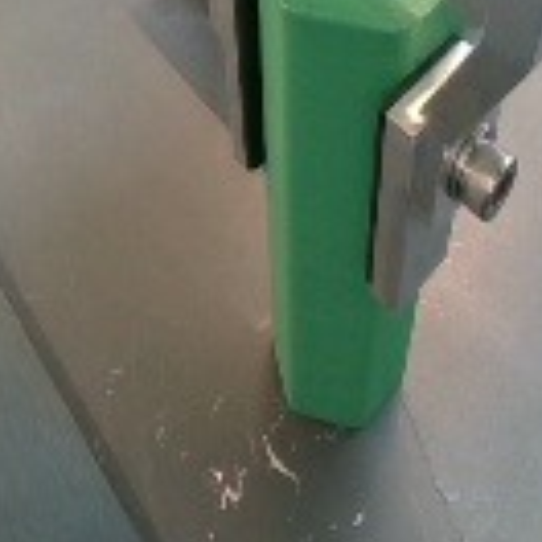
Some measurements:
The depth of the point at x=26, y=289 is 8.3 inches.
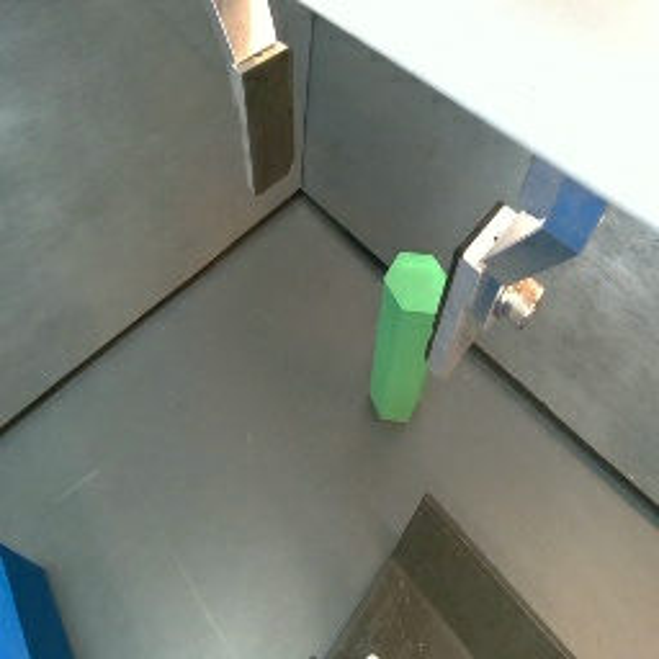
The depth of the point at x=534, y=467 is 11.6 inches.
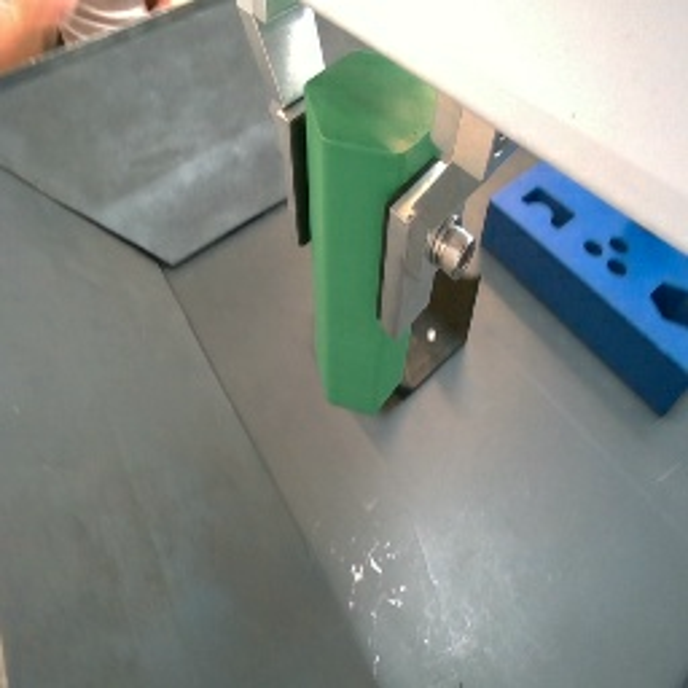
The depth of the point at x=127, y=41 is 19.5 inches.
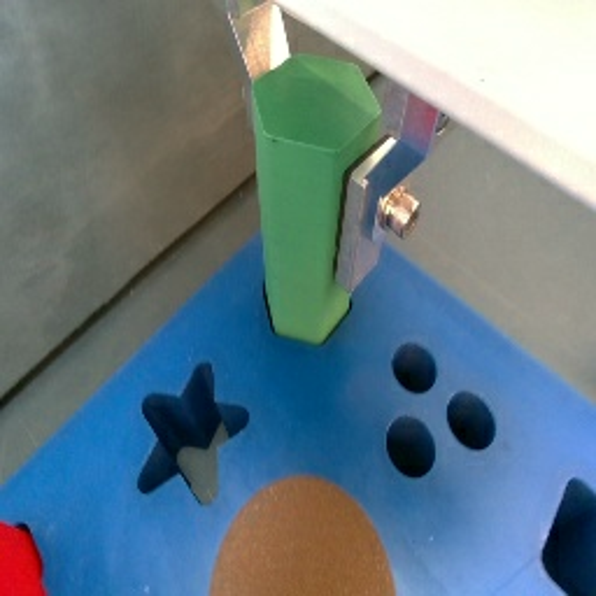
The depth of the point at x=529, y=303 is 8.9 inches.
